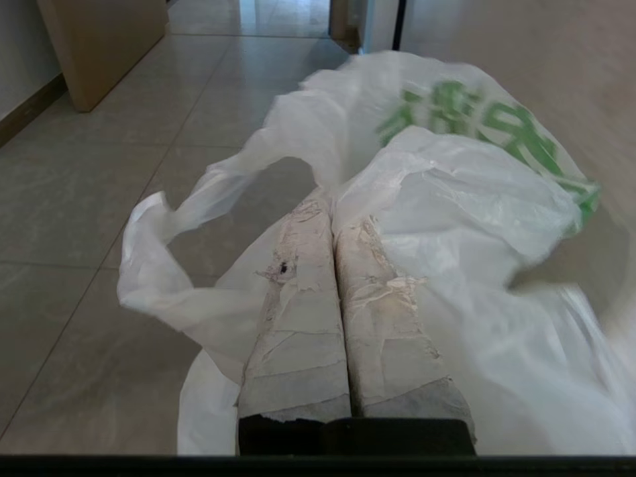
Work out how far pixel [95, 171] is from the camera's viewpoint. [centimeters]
about 136 cm

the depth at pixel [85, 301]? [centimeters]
about 96 cm

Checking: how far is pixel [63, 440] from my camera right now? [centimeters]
about 73 cm

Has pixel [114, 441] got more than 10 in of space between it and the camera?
yes

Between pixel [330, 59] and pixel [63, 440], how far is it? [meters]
about 1.97 m

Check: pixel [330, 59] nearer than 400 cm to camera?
yes

